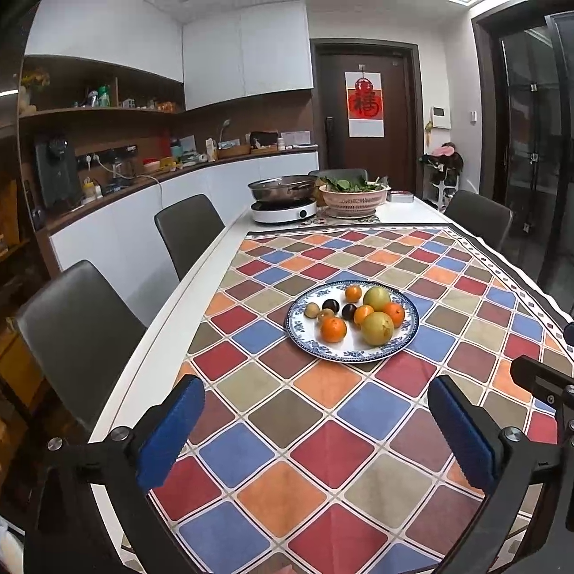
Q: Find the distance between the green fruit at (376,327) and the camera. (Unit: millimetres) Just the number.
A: 372
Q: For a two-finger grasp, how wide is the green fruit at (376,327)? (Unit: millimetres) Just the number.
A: 47
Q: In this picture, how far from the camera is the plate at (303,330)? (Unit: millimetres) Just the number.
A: 426
